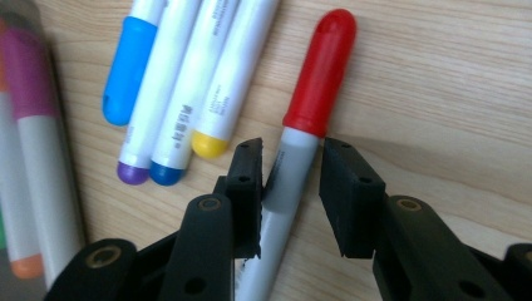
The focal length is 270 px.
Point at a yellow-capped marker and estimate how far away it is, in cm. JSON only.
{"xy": [210, 147], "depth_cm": 11.0}
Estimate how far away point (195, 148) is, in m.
0.112
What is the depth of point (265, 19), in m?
0.107
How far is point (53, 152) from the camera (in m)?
0.130
